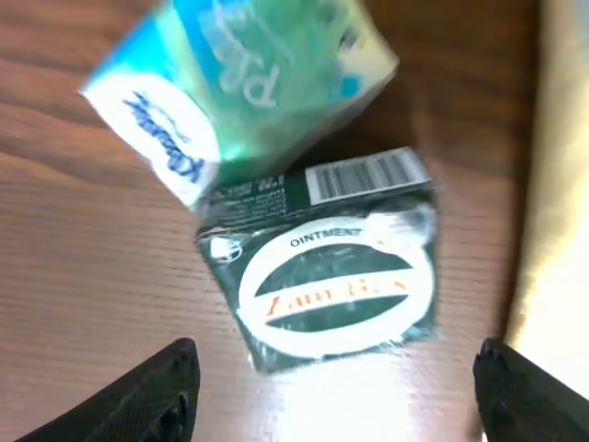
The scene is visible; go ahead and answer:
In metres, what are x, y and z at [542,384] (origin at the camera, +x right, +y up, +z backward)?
(0.044, -0.029, -0.066)

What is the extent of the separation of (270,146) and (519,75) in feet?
0.28

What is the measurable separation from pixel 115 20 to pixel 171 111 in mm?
50

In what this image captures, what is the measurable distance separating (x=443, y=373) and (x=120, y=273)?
135 millimetres

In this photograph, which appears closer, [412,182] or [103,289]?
[412,182]

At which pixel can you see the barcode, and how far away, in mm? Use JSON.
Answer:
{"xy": [360, 181], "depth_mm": 119}

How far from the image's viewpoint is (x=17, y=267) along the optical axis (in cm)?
16.5

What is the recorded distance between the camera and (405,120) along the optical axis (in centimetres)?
13.3

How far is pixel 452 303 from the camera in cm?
15.0

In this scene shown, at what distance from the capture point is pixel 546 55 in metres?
0.10

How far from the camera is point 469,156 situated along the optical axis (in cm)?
13.4

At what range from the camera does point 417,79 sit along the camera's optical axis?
0.13m

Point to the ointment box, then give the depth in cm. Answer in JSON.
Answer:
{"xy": [324, 276], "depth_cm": 12.5}

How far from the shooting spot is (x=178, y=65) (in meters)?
0.10

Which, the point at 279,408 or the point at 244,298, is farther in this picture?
the point at 279,408

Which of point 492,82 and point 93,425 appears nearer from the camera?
point 93,425

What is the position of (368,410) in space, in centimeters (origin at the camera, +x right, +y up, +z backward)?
(3.2, -8.1, -16.7)

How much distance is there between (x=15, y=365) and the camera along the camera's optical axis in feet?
0.58

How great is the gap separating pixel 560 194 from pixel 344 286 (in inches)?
2.64
